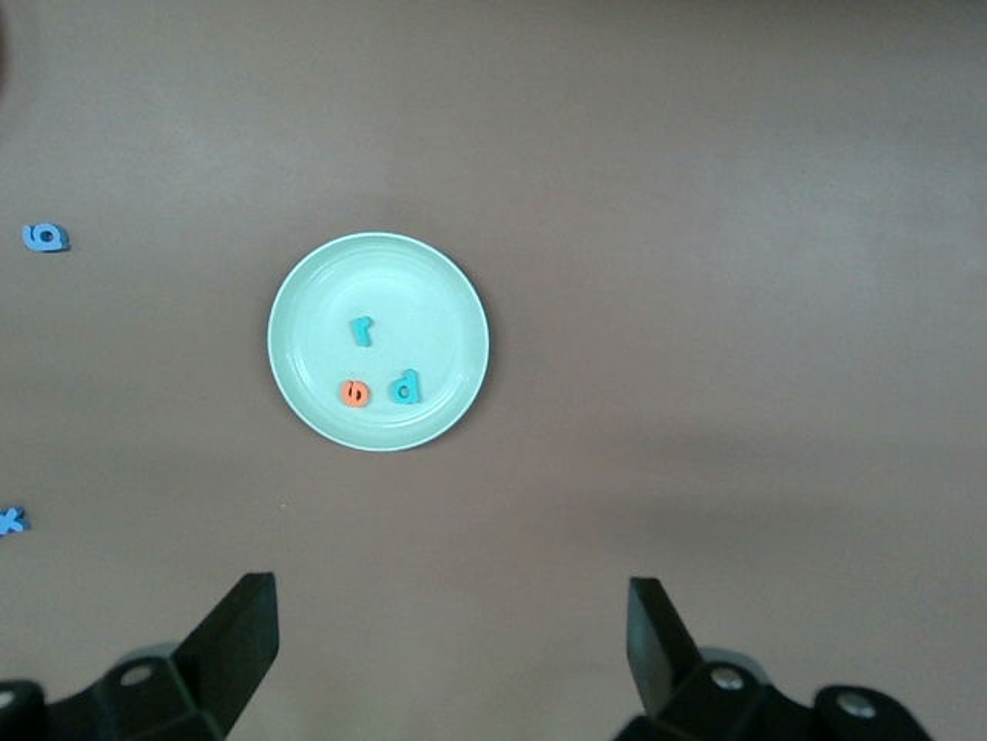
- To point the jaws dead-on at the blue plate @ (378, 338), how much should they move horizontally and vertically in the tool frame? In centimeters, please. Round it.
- 10 cm left; 5 cm up.
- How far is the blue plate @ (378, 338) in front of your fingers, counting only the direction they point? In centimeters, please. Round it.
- About 40 cm.
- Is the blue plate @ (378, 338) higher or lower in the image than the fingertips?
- Higher.
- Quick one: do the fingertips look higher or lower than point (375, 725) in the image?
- Higher.
